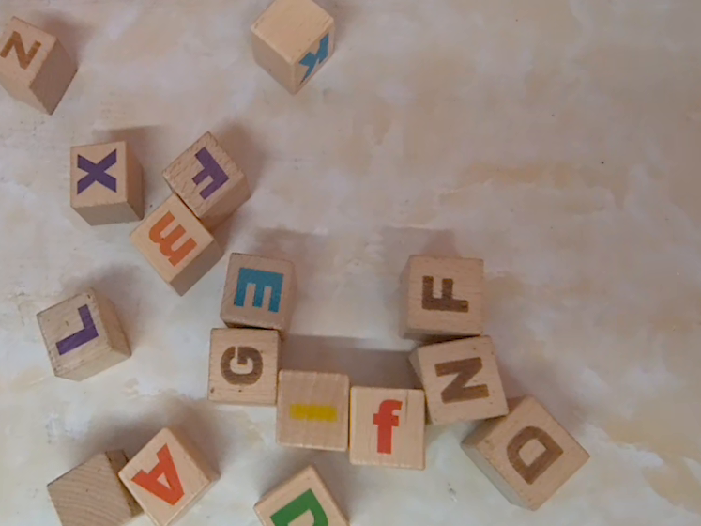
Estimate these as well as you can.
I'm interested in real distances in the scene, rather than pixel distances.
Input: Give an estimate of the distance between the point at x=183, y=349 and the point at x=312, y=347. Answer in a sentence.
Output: The direct distance between the point at x=183, y=349 and the point at x=312, y=347 works out to 6.2 cm.
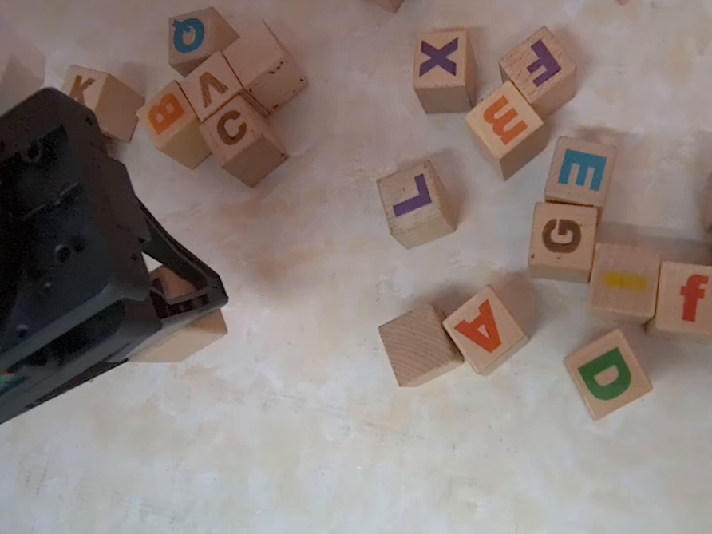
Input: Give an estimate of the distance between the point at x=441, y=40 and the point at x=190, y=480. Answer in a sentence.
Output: The direct distance between the point at x=441, y=40 and the point at x=190, y=480 works out to 26.3 cm.
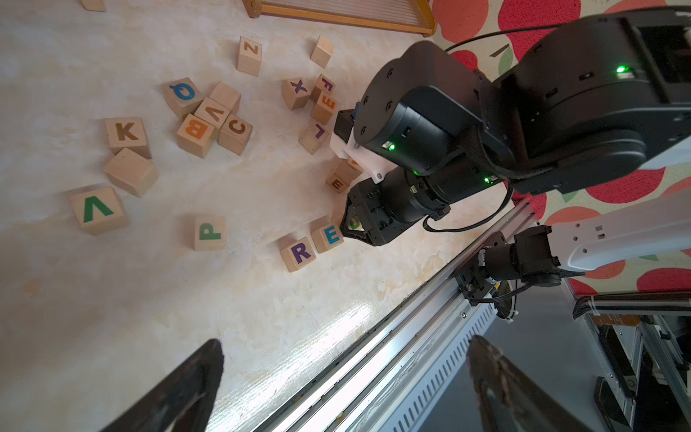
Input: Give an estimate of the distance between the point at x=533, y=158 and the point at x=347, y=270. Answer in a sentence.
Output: The direct distance between the point at x=533, y=158 and the point at x=347, y=270 works out to 25.2 cm.
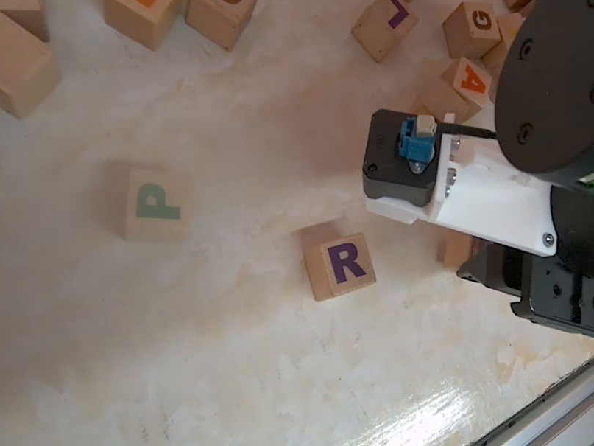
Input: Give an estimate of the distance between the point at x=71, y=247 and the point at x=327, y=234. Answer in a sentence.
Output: The direct distance between the point at x=71, y=247 and the point at x=327, y=234 works out to 13.6 cm.
